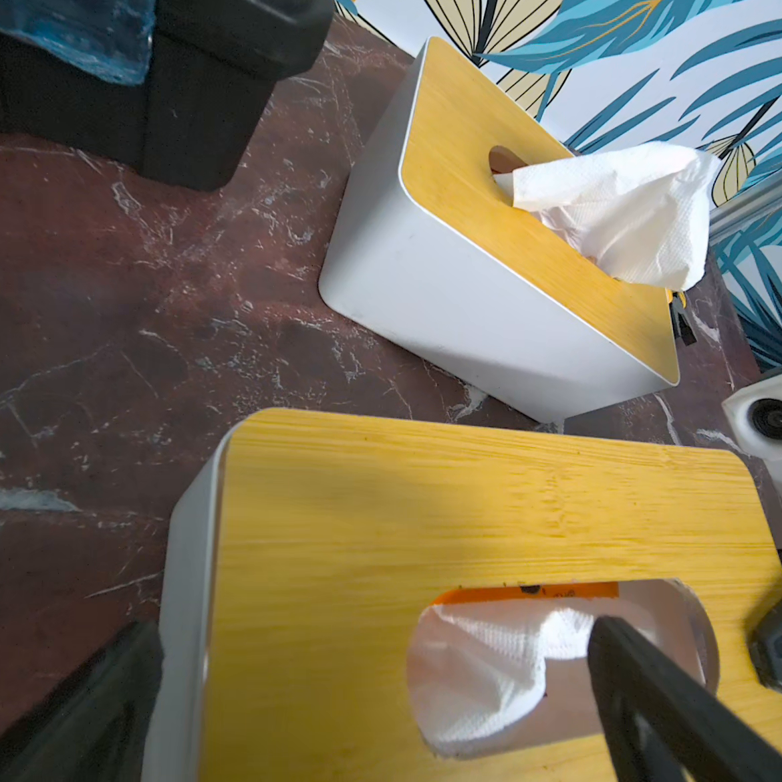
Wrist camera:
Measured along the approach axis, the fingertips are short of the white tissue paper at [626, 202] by 176 mm.
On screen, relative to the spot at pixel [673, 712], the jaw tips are higher.
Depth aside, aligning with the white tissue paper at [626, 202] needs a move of 126 mm to the right and 62 mm up.
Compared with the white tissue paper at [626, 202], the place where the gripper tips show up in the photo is lower.
